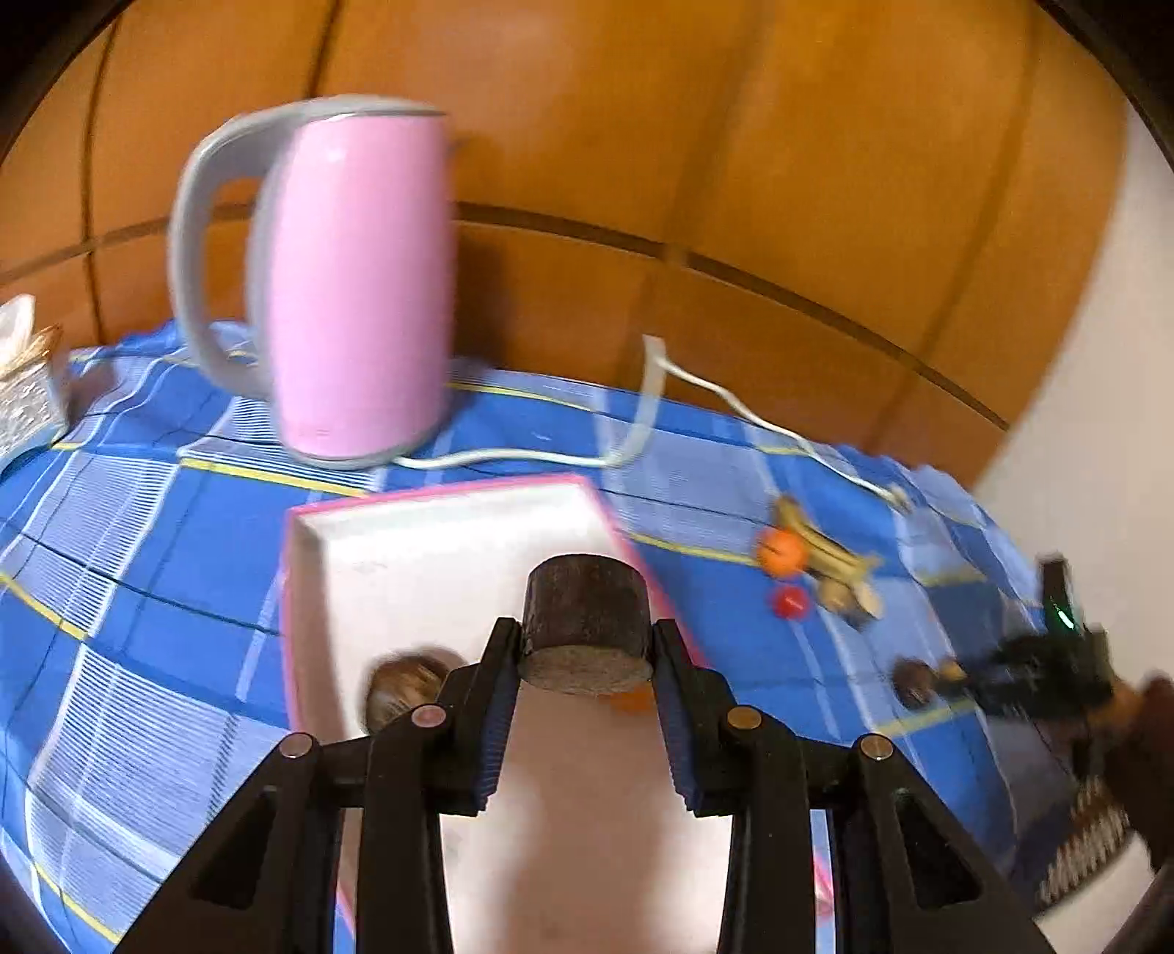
For moving the pink kettle to the pink-rimmed white tray @ x=439, y=528, state the direction in the image: up or down.
Down.
If the robot picked up the pink kettle, would it need to carry it left or right to reach the dark round fruit chunk?
Right.
Is the dark round fruit chunk too wide for the jaws at an opening of 7 centimetres?
No.
Does moving the pink kettle to where the dark round fruit chunk is mean moving it farther from the camera or closer to the camera?
Closer.
The pink-rimmed white tray @ x=439, y=528 is where the dark round fruit chunk needs to go. Does it have to move closer to the camera or farther from the camera?
Farther.
Relative to the pink kettle, is the dark round fruit chunk up or down in the image?
Down.
